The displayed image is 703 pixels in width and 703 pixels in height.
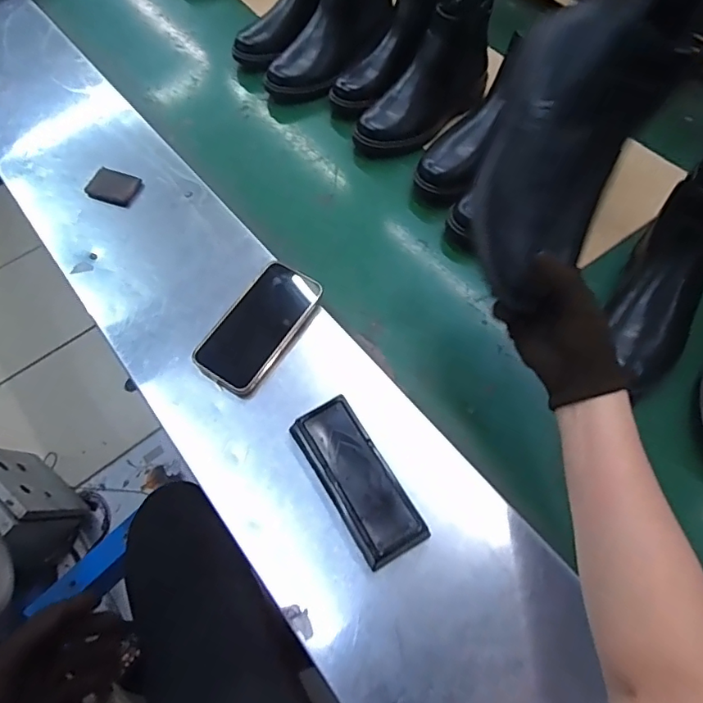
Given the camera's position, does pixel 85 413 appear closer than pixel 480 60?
No

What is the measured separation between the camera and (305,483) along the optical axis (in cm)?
52.4

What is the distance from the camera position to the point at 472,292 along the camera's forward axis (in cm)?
66.0

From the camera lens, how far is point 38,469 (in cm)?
109.2

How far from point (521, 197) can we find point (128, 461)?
45.49 inches

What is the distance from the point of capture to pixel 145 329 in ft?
1.944

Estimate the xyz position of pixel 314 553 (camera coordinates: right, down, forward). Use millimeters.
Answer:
(-37, 190, 493)

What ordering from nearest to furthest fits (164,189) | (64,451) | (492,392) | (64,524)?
1. (492,392)
2. (164,189)
3. (64,524)
4. (64,451)

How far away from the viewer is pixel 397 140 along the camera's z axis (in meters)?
0.760

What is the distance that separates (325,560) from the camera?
0.489 meters

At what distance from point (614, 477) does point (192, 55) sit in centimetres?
98.2

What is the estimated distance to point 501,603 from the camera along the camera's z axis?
1.562 ft

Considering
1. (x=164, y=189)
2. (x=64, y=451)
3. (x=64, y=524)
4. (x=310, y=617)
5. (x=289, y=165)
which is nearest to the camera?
(x=310, y=617)

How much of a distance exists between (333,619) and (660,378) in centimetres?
43.1

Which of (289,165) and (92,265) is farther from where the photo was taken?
(289,165)

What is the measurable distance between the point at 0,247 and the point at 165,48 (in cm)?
102.6

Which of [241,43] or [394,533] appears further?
[241,43]

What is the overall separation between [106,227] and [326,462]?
45.6 cm

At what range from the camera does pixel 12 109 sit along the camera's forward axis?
3.432 feet

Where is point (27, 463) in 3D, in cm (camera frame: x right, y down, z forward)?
(-70.4, 24.1, 106.8)

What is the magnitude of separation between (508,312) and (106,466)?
1130 mm

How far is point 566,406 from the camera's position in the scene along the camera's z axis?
1.441ft

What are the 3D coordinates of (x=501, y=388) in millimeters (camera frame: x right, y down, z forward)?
(170, 41, 609)
